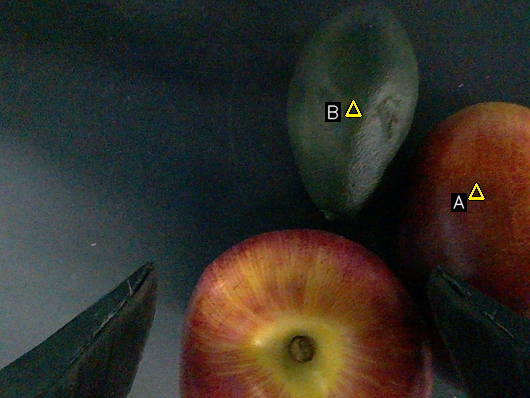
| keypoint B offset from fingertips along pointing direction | 0.049 m |
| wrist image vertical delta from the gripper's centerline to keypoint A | up: 0.016 m |
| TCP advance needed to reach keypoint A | 0.027 m |
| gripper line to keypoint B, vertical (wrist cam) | up: 0.039 m |
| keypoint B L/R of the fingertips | right |
